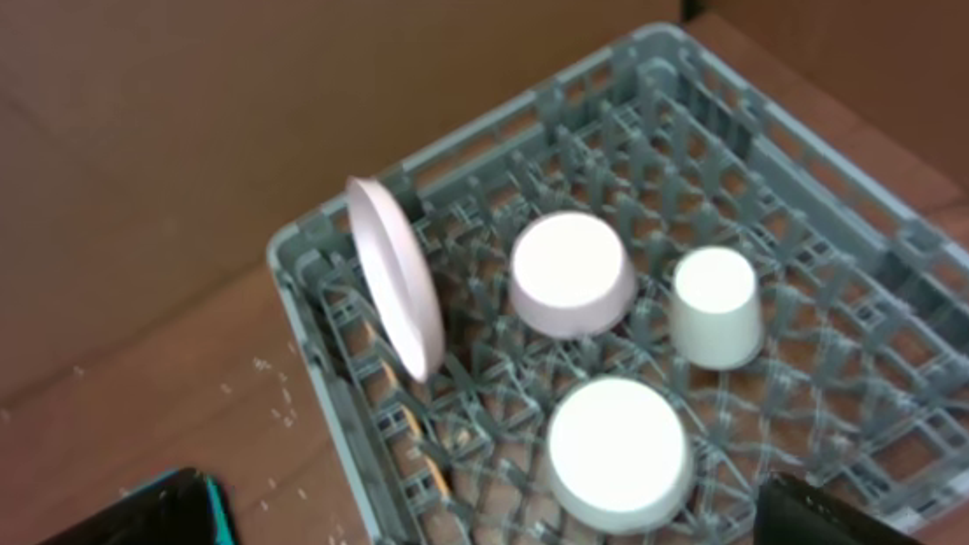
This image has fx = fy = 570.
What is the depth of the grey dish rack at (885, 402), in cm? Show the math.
Actual size ≈ 48.4 cm
Edge pixels: (355, 490), (911, 211)
Apparent size = sqrt((911 - 355)^2 + (490 - 211)^2) = 622 px
Distance = focal length * actual size / apparent size = 570 * 48.4 / 622 = 44.4 cm
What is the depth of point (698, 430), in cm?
48.0
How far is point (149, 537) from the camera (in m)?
0.077
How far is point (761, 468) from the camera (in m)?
0.454
